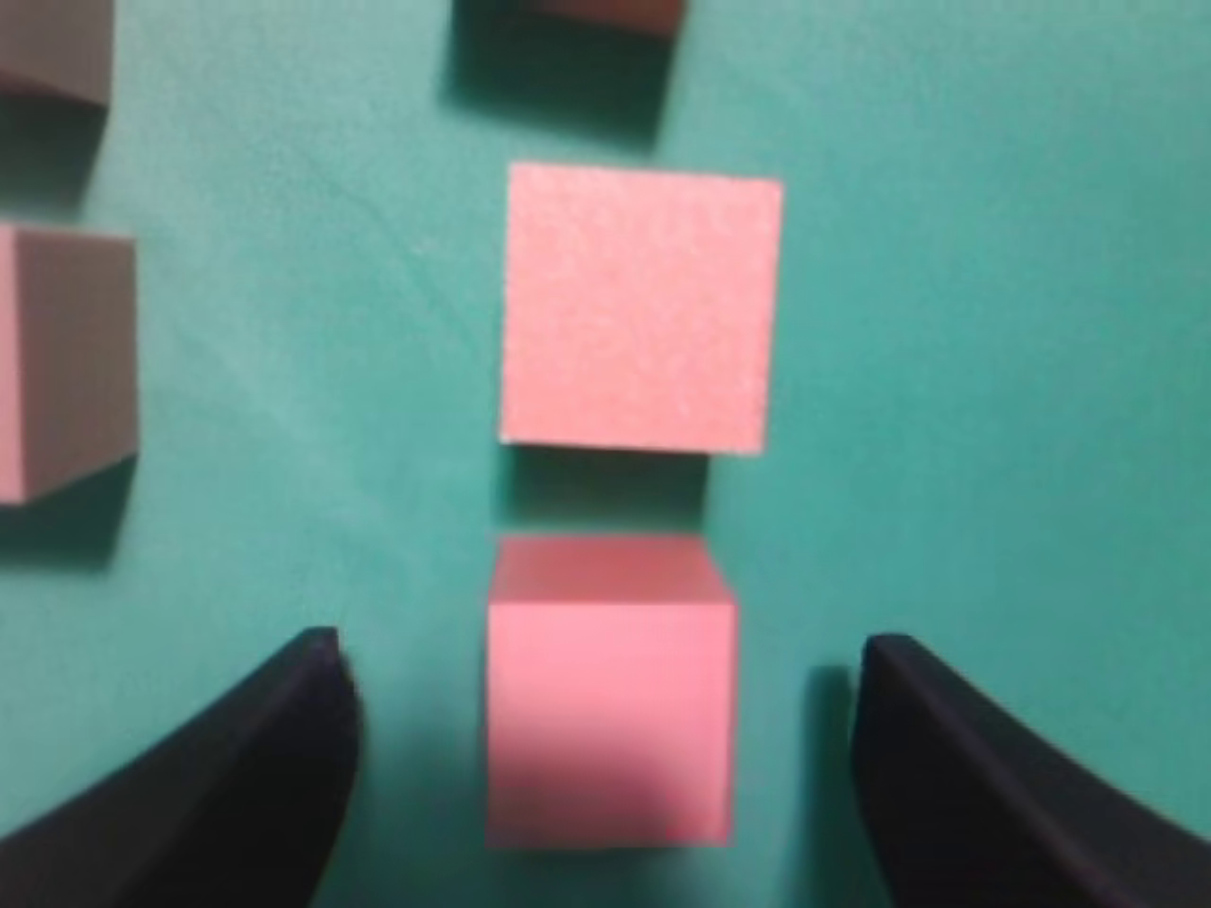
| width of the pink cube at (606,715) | 2.9 cm |
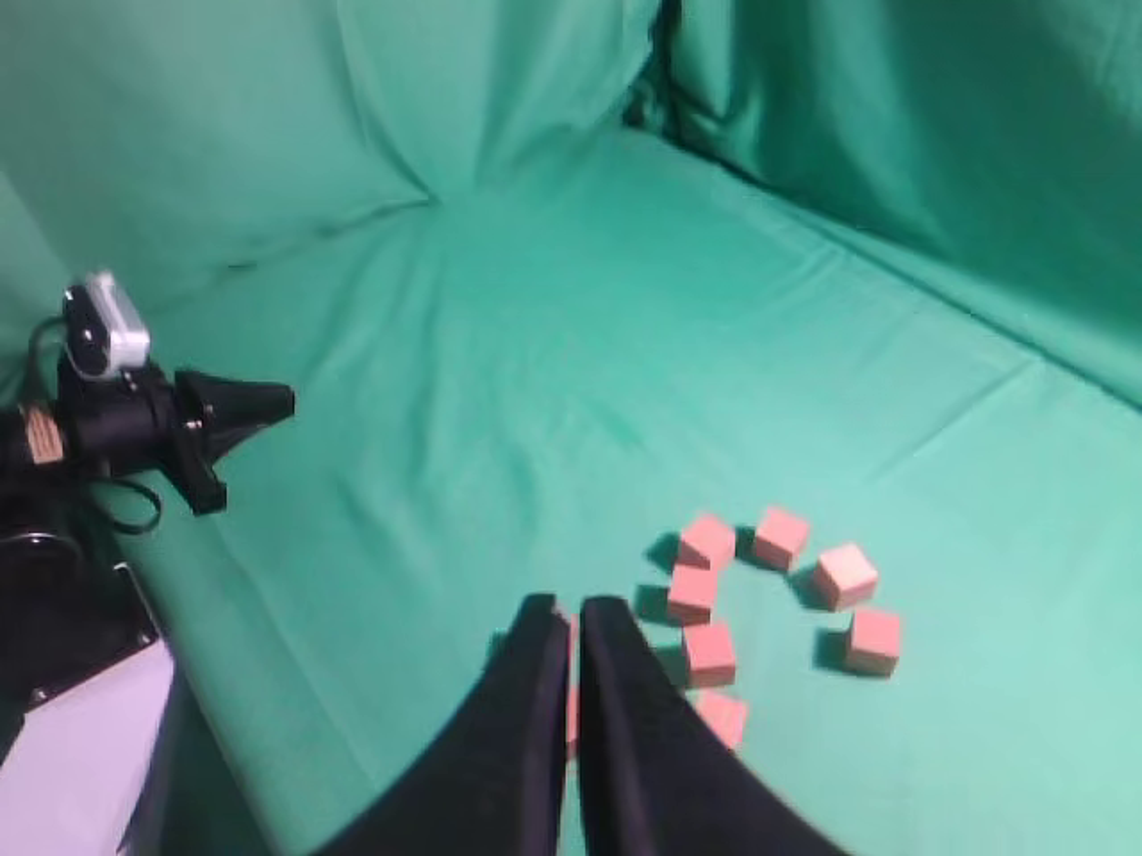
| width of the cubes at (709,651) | 3.1 cm |
